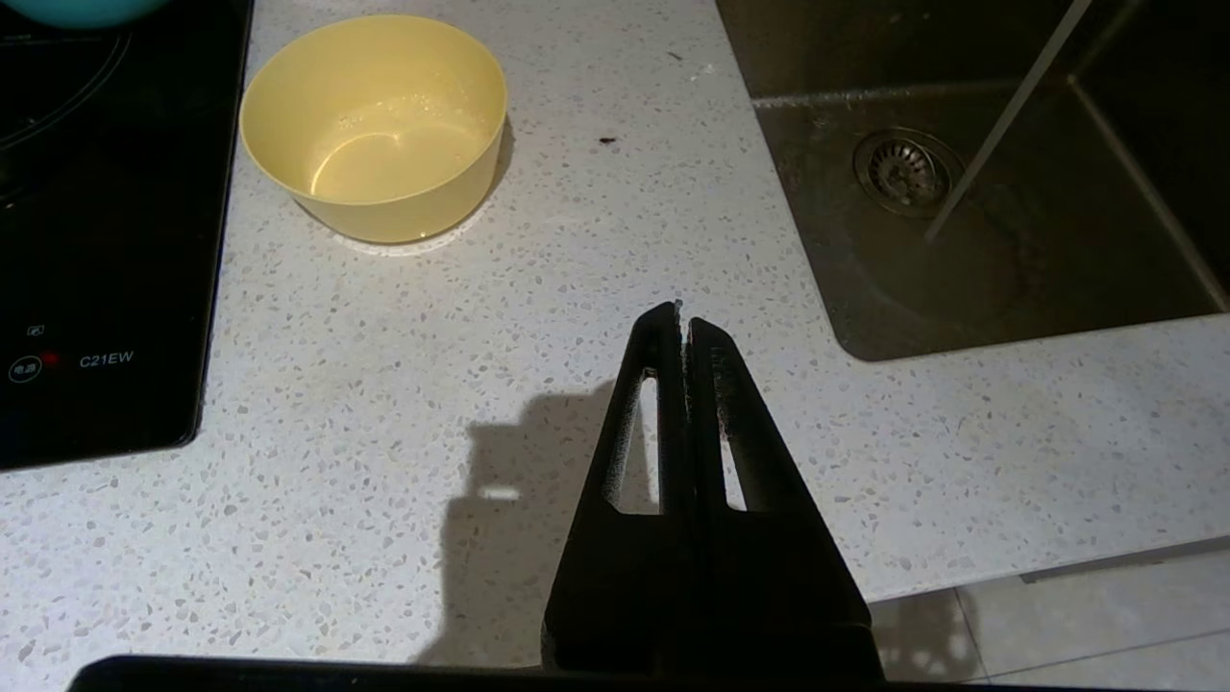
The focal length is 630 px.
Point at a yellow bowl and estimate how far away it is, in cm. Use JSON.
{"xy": [375, 124], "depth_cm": 34.8}
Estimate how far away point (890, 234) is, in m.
0.602
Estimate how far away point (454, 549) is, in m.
0.258
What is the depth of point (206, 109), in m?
0.341
